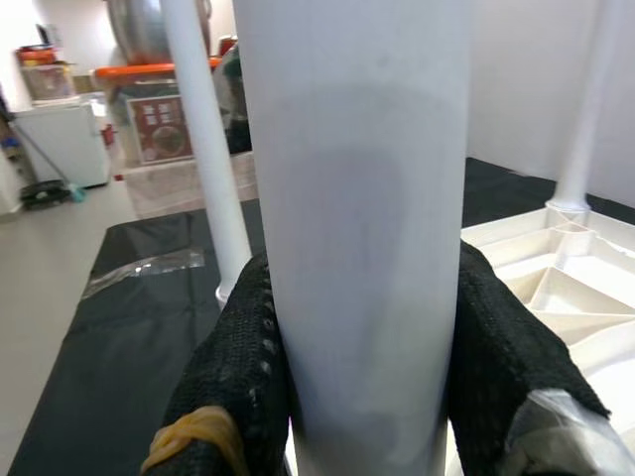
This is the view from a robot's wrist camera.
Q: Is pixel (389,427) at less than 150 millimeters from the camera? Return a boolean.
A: true
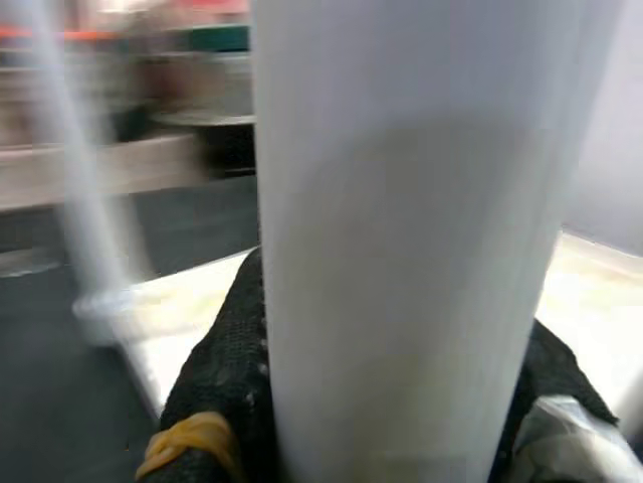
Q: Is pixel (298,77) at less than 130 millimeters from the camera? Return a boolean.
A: true
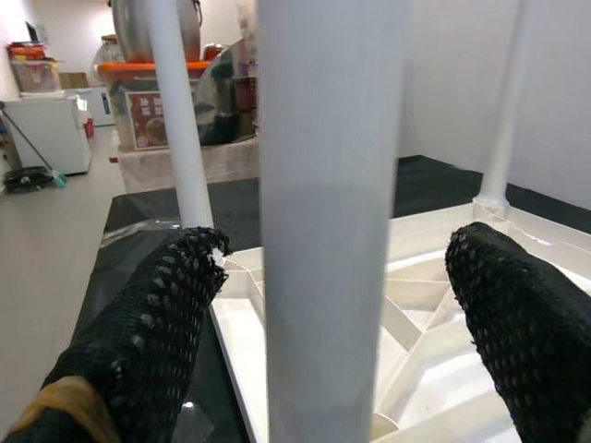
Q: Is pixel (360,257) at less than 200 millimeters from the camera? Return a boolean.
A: true
